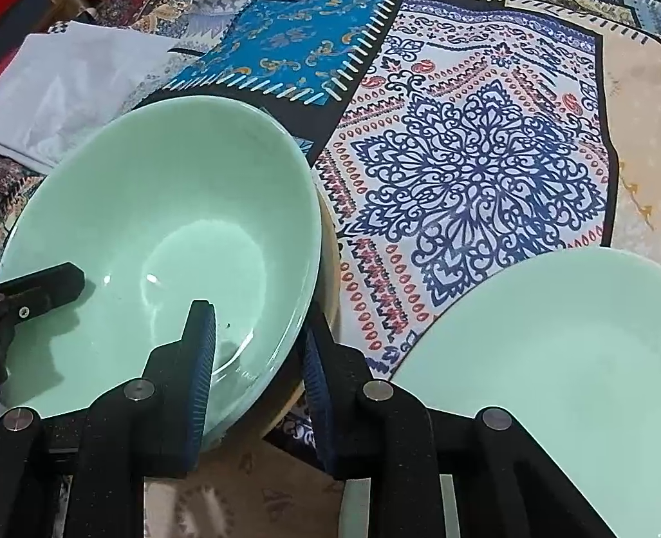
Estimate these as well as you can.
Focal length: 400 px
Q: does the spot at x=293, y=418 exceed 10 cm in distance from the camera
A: yes
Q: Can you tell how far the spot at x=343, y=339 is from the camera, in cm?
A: 16.4 cm
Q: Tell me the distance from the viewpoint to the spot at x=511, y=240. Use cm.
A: 16.3 cm
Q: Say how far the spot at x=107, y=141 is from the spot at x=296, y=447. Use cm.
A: 14.7 cm
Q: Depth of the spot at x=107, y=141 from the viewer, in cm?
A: 14.1 cm
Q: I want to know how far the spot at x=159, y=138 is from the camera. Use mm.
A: 143 mm
